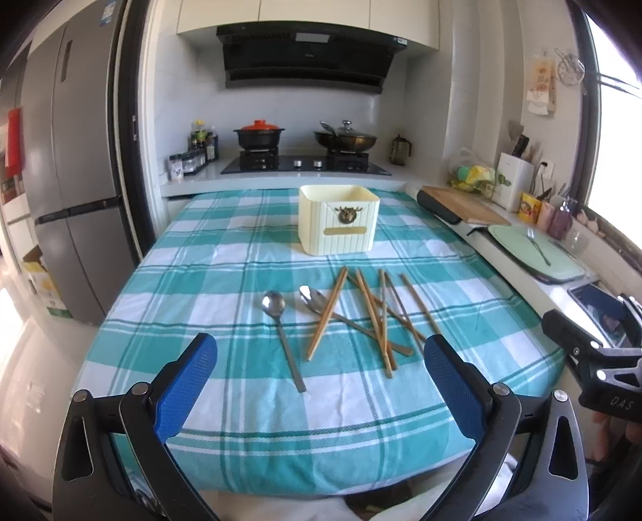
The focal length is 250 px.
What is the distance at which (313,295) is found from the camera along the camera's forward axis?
39.4 cm

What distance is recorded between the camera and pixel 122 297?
0.374m

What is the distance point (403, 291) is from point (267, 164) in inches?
35.41

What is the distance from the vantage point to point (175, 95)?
0.800m

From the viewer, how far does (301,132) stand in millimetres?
1310

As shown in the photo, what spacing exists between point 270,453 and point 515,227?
87.5 centimetres

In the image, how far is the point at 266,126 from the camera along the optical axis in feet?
3.324

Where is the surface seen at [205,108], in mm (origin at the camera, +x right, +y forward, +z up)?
(-657, 1114, 907)

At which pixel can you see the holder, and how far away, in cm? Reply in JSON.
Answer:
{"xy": [339, 221], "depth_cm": 50.2}

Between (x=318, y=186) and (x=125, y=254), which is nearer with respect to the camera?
(x=318, y=186)

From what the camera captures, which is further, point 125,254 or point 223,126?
point 223,126

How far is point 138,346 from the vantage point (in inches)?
11.48

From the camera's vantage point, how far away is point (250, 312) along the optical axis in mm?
382

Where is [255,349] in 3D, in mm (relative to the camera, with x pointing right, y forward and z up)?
(-88, 323, -117)

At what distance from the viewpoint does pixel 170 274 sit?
449 millimetres

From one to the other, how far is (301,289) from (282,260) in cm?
13.6

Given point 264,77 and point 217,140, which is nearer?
point 264,77

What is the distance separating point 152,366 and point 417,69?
5.545 ft
